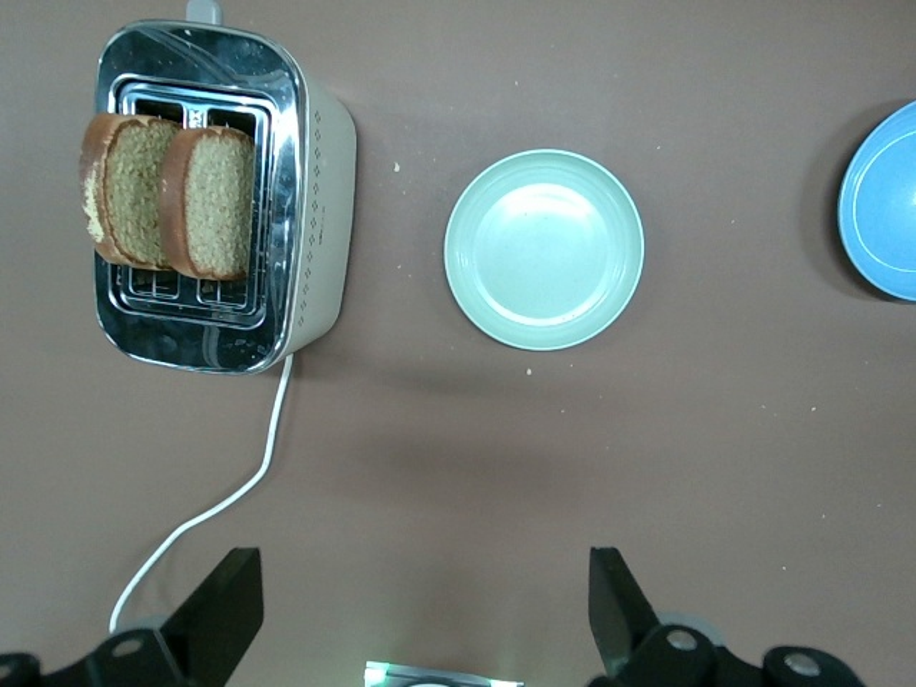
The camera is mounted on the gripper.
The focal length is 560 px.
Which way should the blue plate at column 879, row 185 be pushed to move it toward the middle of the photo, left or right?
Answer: Left
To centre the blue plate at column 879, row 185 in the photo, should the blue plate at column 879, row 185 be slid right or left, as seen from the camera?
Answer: Left
